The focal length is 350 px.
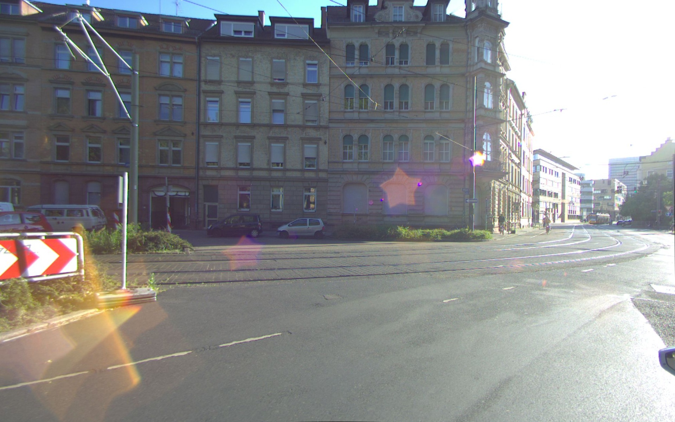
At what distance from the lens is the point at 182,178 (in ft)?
94.9

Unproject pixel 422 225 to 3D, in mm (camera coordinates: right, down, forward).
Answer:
(5911, 827, 24842)

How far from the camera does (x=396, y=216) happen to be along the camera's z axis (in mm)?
29624

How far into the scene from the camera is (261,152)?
96.7ft

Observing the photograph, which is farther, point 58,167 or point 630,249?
point 58,167

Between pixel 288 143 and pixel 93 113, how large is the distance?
15611 mm

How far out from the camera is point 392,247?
14576 millimetres

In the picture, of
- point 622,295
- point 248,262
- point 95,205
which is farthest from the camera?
point 95,205

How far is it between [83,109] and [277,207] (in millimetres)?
16901

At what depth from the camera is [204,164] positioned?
29190 millimetres

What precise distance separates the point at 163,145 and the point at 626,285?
30716 mm

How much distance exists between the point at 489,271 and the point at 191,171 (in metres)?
26.4

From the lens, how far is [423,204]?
2966 cm

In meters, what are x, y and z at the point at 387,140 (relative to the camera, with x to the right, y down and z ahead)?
(4.14, -6.05, 29.99)

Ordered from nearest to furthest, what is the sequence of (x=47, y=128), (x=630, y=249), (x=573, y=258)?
(x=573, y=258) → (x=630, y=249) → (x=47, y=128)

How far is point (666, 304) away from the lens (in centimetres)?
588

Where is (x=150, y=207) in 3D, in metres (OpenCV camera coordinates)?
(-16.20, -0.50, 29.56)

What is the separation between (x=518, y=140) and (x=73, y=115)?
49.5 metres

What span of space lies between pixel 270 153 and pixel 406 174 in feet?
38.7

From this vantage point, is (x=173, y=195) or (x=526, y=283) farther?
(x=173, y=195)

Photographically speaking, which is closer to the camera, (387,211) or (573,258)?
(573,258)

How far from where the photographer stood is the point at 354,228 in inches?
924

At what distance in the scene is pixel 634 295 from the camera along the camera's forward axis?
6.47m
